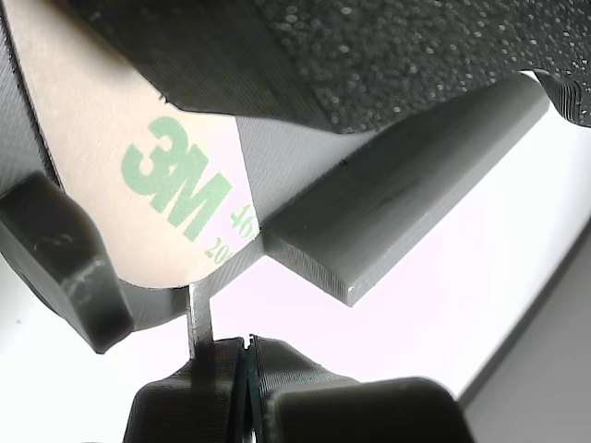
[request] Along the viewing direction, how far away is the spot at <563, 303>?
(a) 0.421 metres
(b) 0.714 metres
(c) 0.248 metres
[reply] (b)
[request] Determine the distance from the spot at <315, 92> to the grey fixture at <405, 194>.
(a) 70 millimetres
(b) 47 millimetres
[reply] (a)
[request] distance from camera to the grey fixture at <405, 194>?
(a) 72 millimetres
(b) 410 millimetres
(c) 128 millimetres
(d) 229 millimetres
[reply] (c)
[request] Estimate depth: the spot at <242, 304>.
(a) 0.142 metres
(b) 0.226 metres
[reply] (b)
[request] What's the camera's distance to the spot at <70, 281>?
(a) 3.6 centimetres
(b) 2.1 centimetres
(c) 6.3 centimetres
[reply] (c)
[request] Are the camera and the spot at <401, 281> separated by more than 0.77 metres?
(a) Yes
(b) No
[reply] (b)
